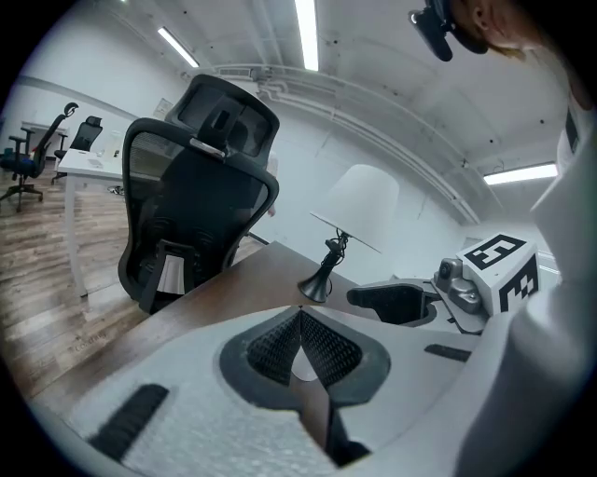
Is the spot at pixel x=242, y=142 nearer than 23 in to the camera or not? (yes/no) Yes
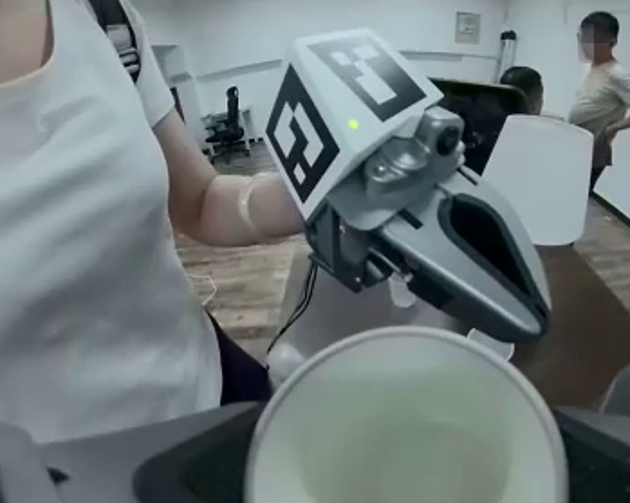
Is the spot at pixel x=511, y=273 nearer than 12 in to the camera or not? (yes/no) Yes
